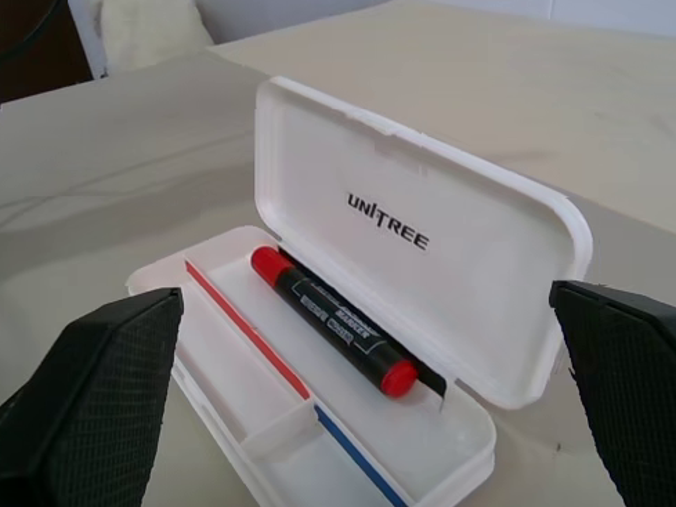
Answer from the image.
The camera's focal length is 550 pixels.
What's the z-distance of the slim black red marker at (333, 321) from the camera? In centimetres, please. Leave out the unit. 25.7
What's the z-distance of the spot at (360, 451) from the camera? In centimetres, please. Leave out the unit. 20.7
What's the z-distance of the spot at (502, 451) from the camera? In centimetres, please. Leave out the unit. 21.7
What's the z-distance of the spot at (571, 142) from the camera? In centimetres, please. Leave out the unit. 45.0
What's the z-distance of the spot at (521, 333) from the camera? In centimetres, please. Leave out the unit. 20.0
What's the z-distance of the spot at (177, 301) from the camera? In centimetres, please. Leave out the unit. 9.9
